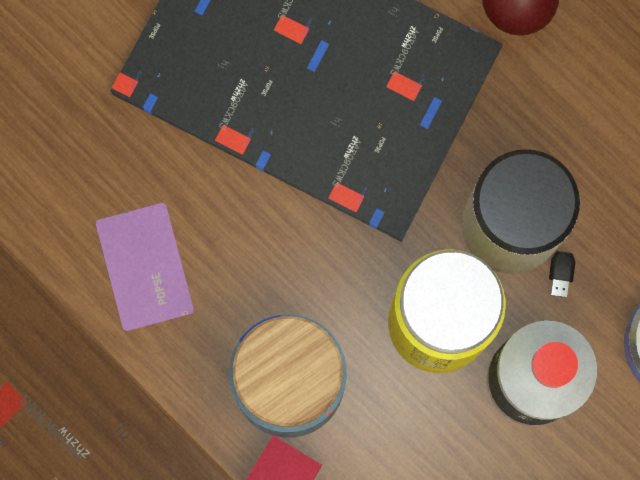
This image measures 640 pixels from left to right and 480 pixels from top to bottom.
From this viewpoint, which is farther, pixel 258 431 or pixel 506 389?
pixel 258 431

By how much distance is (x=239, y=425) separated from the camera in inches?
57.74

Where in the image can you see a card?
(144,267)

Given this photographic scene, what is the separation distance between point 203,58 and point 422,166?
18.3cm

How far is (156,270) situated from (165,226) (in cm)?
3.4

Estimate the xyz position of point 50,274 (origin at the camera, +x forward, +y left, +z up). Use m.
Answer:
(1.482, 0.200, -0.026)

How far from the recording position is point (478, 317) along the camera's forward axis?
1.337 metres

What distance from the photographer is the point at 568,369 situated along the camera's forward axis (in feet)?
4.379

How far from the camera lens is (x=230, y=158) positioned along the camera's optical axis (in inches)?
58.89

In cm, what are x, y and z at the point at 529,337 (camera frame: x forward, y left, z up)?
(136.9, -14.3, -6.7)

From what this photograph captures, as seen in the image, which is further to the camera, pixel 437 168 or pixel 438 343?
pixel 437 168

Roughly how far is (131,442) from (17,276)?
0.777 ft

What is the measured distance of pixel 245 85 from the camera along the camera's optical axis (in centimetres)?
149.4

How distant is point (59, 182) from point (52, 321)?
86.5 cm

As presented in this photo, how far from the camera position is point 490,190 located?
4.534 ft

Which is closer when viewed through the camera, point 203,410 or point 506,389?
point 506,389

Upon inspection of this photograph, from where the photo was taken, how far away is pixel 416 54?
1.498m

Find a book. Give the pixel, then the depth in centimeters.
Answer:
[316, 92], 149.3 centimeters

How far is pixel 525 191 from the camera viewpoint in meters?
1.382
